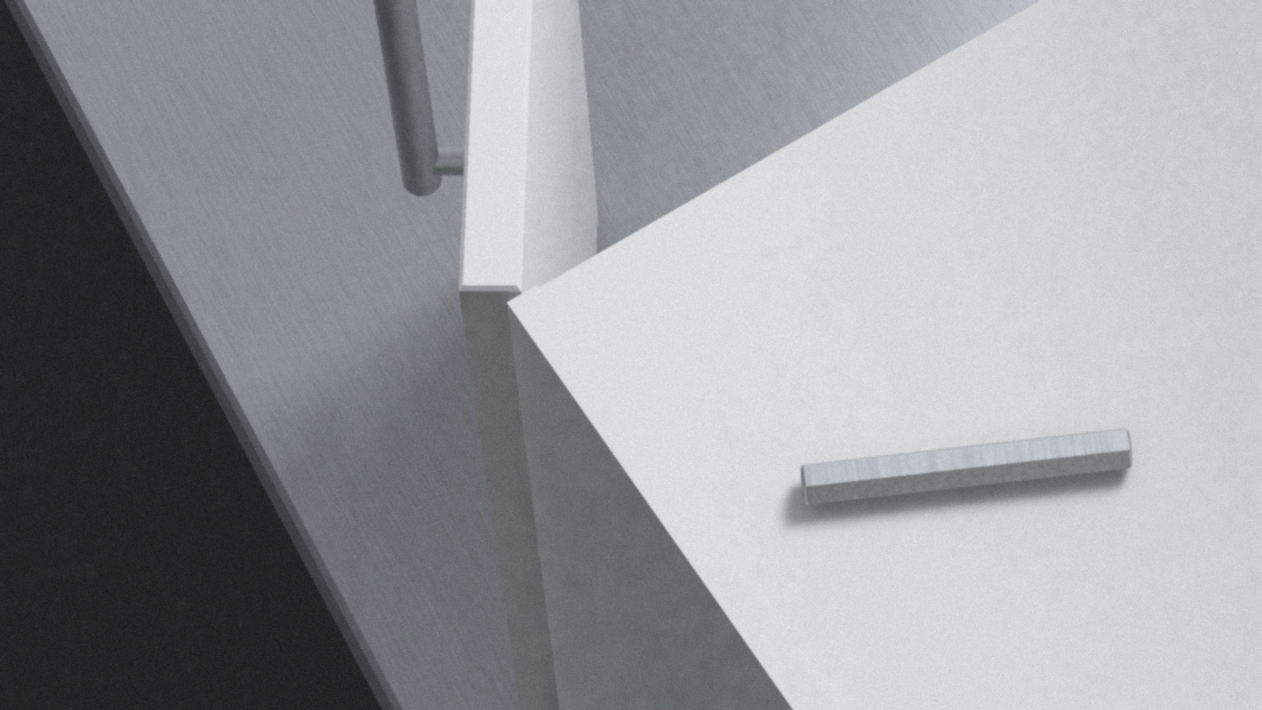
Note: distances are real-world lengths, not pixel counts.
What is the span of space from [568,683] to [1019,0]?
29.8 cm

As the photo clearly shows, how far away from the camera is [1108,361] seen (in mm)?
1122

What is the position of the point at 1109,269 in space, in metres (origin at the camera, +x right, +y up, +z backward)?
(0.106, 0.019, -1.133)

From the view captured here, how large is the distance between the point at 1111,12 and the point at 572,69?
216 mm

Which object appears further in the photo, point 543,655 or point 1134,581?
point 543,655

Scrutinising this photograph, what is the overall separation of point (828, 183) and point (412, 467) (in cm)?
32.1

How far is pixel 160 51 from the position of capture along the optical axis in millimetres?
1504

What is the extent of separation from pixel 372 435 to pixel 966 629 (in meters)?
0.381

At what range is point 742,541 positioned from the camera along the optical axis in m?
1.106

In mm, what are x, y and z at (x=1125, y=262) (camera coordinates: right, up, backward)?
(110, 20, -1133)

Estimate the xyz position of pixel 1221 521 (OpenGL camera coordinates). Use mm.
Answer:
(128, -36, -1104)

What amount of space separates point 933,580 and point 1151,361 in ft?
0.235

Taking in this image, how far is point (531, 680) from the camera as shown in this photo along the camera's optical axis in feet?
4.378

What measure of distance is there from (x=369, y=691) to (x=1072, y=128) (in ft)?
3.212

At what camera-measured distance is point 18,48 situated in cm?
223.1

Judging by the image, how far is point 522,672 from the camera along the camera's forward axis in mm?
1330

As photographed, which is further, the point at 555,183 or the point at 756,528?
the point at 555,183

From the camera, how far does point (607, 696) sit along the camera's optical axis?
1.271 m

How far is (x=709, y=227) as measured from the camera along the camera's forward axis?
1141 millimetres

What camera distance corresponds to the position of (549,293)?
1.135 metres
